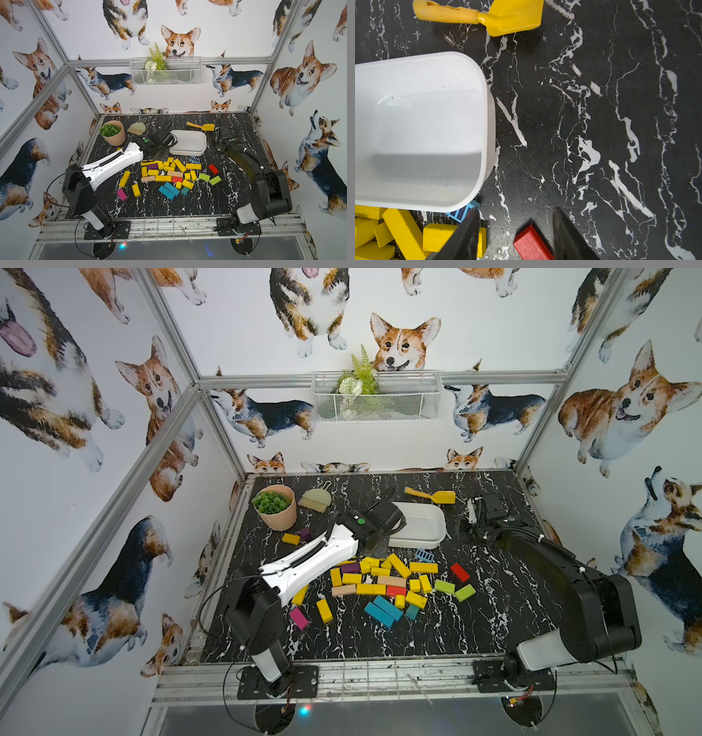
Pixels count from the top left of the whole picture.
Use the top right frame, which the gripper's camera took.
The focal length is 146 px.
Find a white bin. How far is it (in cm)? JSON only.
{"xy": [486, 112], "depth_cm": 15.0}
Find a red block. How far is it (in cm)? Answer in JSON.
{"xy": [530, 245], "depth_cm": 18.0}
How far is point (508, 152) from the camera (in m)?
0.210
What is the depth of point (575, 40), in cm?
20.4
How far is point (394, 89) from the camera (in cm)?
23.4
